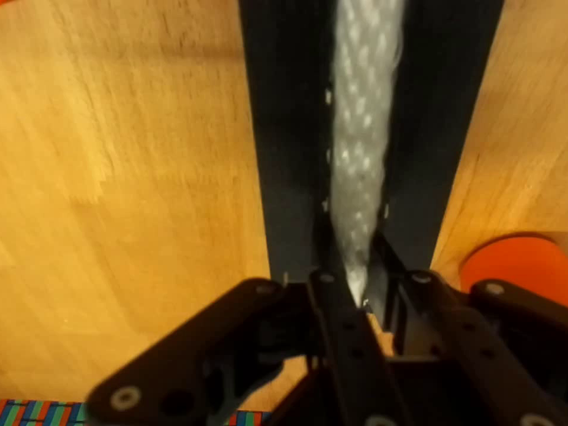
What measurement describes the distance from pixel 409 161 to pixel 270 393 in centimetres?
31.8

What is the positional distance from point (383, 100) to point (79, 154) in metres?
0.161

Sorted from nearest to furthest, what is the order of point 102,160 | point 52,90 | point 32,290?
point 52,90 < point 102,160 < point 32,290

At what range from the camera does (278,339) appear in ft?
0.394

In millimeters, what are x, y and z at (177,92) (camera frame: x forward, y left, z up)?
(193, 47, 54)

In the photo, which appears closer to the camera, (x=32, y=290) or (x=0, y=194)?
(x=0, y=194)

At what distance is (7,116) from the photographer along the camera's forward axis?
20.4cm

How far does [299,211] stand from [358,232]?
0.023 meters

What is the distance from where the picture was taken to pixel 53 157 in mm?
219

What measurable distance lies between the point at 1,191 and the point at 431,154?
0.226m

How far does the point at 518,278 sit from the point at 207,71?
182 millimetres

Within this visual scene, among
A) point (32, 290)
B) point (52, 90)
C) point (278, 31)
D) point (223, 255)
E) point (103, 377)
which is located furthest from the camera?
point (103, 377)

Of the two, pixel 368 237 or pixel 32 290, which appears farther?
pixel 32 290

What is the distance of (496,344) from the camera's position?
92mm

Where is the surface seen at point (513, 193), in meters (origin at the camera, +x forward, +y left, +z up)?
(0.226, -0.118, 0.010)

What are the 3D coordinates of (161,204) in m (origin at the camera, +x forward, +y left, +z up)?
(0.240, 0.068, 0.005)

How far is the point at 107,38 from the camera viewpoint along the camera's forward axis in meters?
0.177

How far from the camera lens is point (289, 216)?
0.162 metres

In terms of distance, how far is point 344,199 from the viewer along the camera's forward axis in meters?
0.150

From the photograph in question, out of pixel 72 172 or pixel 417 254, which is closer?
pixel 417 254

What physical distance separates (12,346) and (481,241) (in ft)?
1.210

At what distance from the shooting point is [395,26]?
0.374 feet

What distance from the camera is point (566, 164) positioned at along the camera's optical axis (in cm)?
21.3
